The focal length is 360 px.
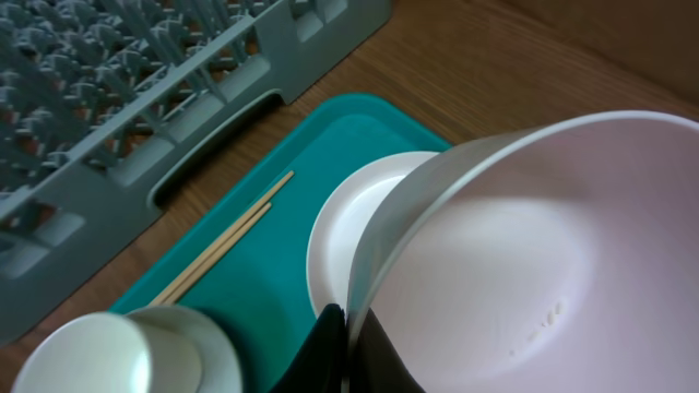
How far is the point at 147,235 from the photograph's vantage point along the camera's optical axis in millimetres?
315

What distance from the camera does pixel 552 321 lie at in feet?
0.47

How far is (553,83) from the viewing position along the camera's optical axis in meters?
0.34

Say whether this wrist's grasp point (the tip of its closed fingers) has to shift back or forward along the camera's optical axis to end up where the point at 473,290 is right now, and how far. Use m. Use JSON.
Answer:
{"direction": "forward", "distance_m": 0.045}

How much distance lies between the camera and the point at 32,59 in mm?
380

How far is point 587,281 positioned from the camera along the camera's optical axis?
139 mm

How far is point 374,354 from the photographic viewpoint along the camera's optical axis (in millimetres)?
66

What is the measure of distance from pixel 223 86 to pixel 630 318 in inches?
11.49

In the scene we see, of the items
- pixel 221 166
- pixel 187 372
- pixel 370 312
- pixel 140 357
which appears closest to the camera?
pixel 370 312

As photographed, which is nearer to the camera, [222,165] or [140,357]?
[140,357]

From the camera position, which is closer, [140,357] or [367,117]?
[140,357]

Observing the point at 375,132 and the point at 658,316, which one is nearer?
the point at 658,316

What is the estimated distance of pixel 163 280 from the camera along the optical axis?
290 mm

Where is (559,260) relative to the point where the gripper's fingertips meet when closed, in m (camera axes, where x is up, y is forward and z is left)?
(0.009, 0.045, -0.085)

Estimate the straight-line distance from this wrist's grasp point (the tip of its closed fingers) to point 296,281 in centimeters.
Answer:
20.2

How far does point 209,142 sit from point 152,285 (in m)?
0.13

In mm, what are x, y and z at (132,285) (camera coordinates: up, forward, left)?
(-74, 285, 173)

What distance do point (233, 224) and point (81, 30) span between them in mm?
290

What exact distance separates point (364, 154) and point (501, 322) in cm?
20.9

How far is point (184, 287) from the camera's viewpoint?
289 mm

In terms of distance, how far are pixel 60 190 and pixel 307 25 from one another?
0.741ft

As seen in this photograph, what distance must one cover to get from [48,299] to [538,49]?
503 mm

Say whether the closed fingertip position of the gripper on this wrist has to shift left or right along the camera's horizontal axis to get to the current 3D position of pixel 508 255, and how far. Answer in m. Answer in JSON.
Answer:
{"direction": "right", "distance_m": 0.064}

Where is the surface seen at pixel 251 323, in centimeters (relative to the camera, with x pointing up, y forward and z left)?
(-10.2, 28.0, 7.5)

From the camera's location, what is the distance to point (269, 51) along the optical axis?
29.1 centimetres

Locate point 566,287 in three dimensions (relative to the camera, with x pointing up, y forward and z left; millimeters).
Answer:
(-37, 141, -88)

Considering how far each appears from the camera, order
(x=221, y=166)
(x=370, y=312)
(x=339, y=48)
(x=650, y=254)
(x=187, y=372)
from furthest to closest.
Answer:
(x=339, y=48), (x=221, y=166), (x=187, y=372), (x=650, y=254), (x=370, y=312)
